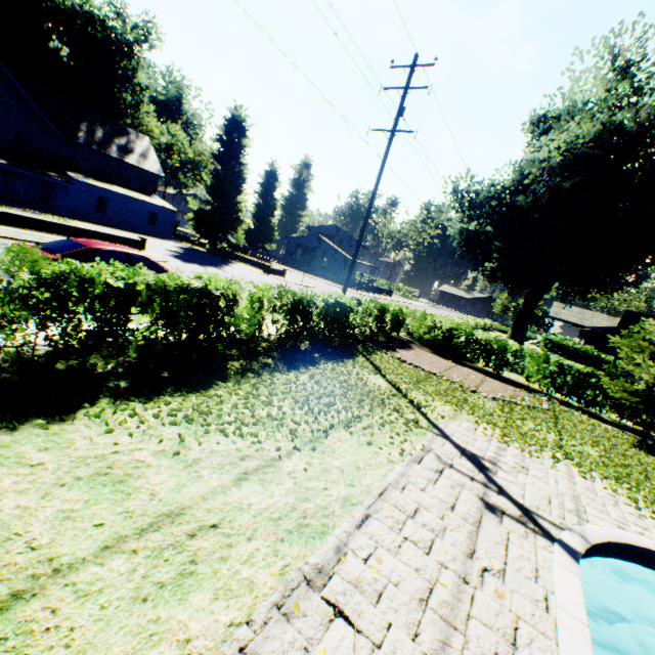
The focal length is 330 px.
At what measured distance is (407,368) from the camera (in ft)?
40.5

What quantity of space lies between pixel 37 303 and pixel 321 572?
546 centimetres

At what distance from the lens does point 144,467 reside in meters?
3.99

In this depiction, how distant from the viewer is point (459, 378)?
13453 mm

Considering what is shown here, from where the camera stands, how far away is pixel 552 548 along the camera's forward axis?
4.75m

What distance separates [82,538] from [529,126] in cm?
3873

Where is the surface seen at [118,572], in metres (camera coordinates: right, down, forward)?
(-1.78, 2.08, 2.78)

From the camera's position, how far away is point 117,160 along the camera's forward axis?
35781mm

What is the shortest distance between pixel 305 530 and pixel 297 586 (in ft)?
2.23

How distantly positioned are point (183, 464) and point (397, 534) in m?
2.87

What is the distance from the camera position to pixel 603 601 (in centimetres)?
571

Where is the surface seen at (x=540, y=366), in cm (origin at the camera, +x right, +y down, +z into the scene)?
(1049, 194, 1609)

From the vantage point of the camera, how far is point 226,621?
8.75 ft

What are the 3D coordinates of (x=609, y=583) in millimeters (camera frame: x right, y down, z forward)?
(4856, 4416, 5641)

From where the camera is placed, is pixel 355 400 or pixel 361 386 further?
pixel 361 386

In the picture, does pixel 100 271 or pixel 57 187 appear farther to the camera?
pixel 57 187

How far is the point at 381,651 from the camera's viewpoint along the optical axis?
2783mm

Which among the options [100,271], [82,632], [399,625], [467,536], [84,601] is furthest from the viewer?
[100,271]

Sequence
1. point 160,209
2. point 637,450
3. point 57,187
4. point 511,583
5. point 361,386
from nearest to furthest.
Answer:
point 511,583
point 361,386
point 637,450
point 57,187
point 160,209

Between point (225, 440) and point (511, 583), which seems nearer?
point (511, 583)

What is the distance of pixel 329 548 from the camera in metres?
3.63

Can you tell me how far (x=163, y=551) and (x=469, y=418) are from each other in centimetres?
818

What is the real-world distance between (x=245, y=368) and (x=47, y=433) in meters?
4.07
